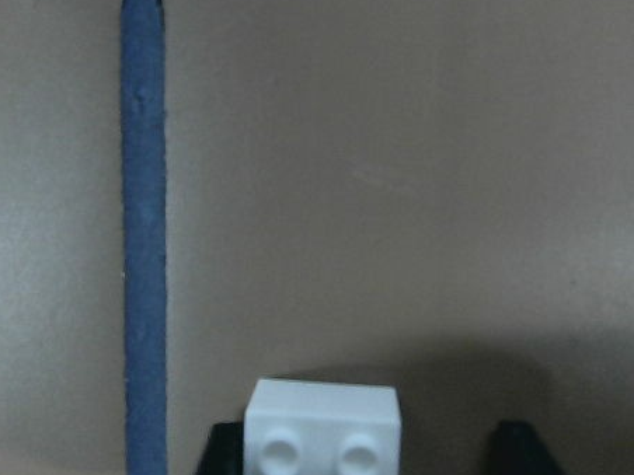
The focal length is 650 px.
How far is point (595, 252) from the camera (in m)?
0.146
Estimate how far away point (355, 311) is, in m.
0.151
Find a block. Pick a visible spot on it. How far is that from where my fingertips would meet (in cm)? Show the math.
Where the fingertips would meet: pixel (376, 450), depth ≈ 16.0 cm
Block: pixel (320, 439), depth ≈ 13.3 cm
Ahead = object depth − fingertip depth = 13.3 − 16.0 = -2.7 cm
Right of the fingertips ≈ -1.4 cm
Down from the fingertips ≈ -1.2 cm
Total distance = √(ahead² + right² + down²) = √((-2.7)² + (-1.4)² + (-1.2)²) = 3.3 cm
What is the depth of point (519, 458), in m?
0.136
